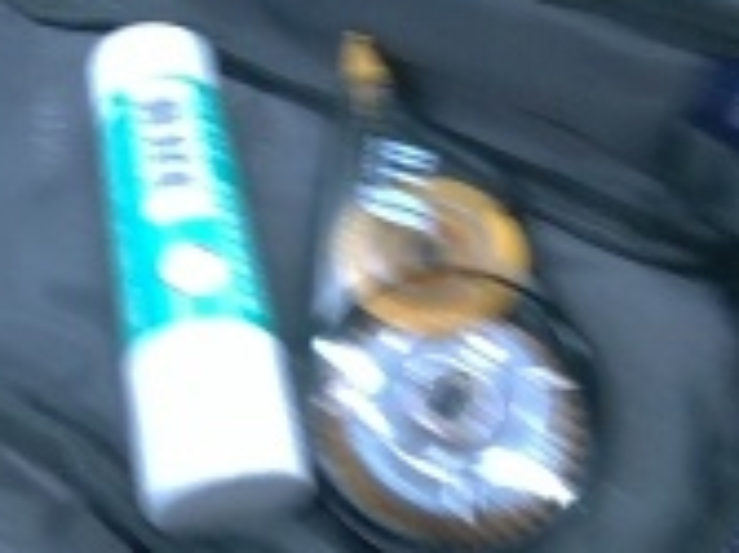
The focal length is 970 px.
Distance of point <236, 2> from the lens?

Approx. 21 centimetres.

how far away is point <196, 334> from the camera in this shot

Approx. 15 centimetres.

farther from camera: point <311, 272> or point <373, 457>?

Point <311, 272>.

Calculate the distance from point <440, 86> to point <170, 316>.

Approx. 7 centimetres.

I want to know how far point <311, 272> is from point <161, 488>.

Approx. 6 centimetres.

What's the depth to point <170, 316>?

Approx. 15 centimetres.

